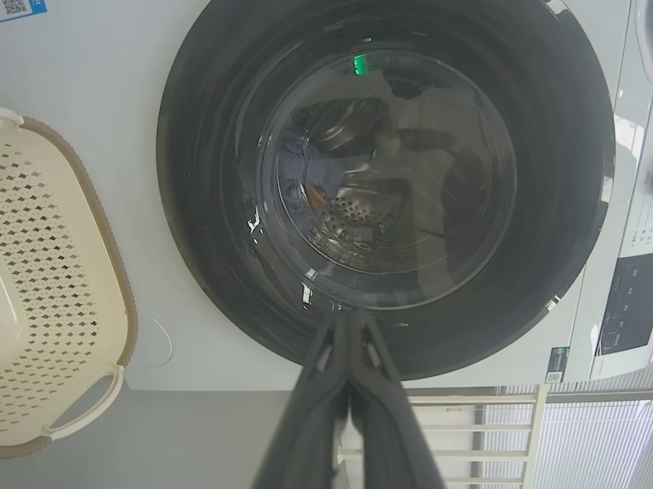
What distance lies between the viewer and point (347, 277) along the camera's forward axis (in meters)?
0.489

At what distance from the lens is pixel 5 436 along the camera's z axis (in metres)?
0.348

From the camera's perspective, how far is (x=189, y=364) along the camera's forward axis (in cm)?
54.8

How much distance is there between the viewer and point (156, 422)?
68.9cm

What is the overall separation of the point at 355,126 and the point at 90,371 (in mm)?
396

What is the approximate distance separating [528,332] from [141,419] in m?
0.618

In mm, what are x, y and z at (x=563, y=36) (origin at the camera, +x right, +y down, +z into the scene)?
(195, -172, 295)

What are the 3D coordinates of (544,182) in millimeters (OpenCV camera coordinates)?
(214, -61, 359)

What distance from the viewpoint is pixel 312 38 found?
1.134ft

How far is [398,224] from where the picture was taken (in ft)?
1.500

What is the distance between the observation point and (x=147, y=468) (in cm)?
65.6

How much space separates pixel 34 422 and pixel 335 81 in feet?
1.431

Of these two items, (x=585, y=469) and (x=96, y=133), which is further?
(x=585, y=469)

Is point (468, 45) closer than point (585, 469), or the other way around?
point (468, 45)

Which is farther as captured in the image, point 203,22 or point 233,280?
point 233,280

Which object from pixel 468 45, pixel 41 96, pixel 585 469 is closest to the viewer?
pixel 468 45

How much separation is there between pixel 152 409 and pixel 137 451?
2.68 inches

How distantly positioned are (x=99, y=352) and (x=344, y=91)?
39.7 centimetres

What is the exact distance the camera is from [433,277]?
448mm

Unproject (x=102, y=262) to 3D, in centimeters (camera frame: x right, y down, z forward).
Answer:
(-24.9, 2.1, 44.1)

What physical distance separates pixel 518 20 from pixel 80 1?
0.391m

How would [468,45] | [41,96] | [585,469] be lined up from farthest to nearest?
1. [585,469]
2. [41,96]
3. [468,45]

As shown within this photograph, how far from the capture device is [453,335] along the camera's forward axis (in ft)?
1.412
